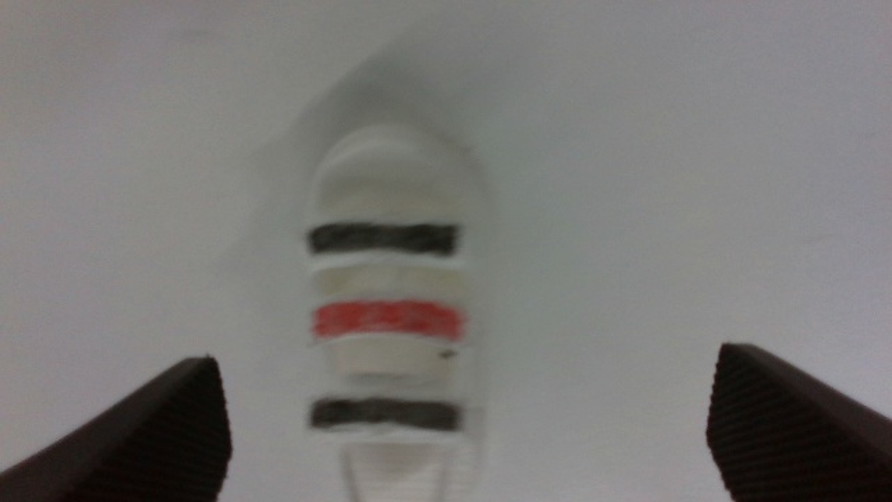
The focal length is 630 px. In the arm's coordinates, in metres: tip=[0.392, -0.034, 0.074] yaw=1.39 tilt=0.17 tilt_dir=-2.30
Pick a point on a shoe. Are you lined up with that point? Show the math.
Shoe: pixel (386, 321)
Where the gripper would land: (506, 276)
Error right in the image ≈ -0.029 m
Error up in the image ≈ 0.001 m
Image right, in the arm's axes = (cos(yaw), sin(yaw)) = (cos(1.39), sin(1.39)) = (0.180, 0.984)
Image up, in the arm's axes = (-sin(yaw), cos(yaw)) = (-0.984, 0.180)
Move = error right × image right + error up × image up = -0.029 × (0.180, 0.984) + 0.001 × (-0.984, 0.180) = (-0.006, -0.028) m
Goal = tip + move = (0.392, -0.034) + (-0.006, -0.028) = (0.386, -0.062) m
Length of the move = √((-0.006)² + (-0.028)²) = 0.029 m
Lined up (within 0.02 m)? 0.029 ≥ 0.02, so no
